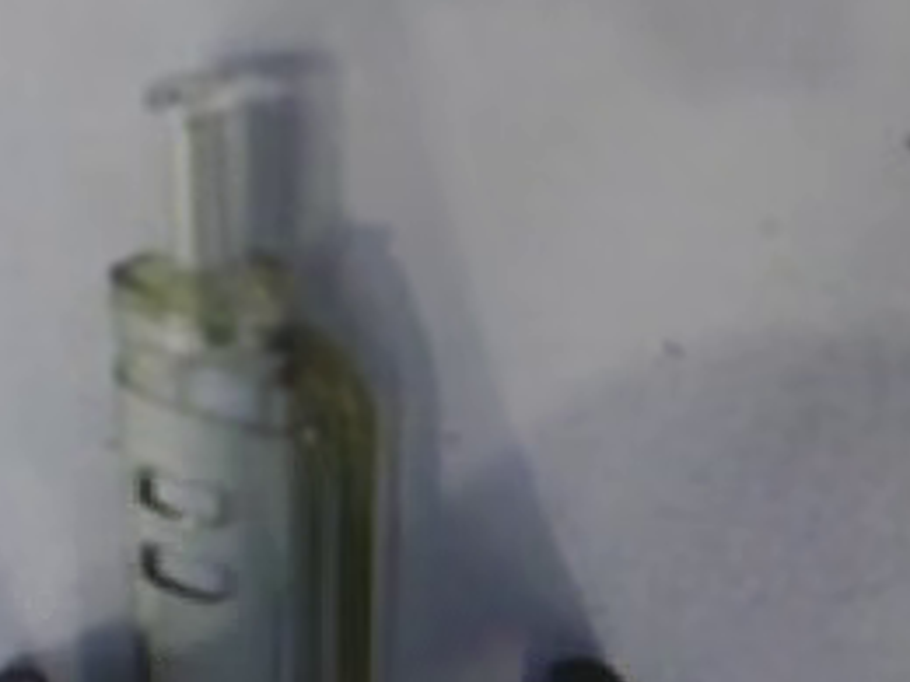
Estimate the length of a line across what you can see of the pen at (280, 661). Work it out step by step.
True span ≈ 1.5 cm
Endpoints: (143, 669), (374, 656)
Span in the image = √((374 − 143)² + (669 − 656)²) = 231 px
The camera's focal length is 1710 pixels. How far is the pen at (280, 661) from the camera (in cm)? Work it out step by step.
Depth = focal length × true span / span in the image = 1710 × 1.5 / 231 = 11.1 cm
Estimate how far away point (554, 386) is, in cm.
11.0
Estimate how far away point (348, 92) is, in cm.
10.4
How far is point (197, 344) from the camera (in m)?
0.102
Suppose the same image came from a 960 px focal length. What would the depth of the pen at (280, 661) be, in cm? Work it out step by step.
Depth = focal length × true span / span in the image = 960 × 1.5 / 231 = 6.2 cm
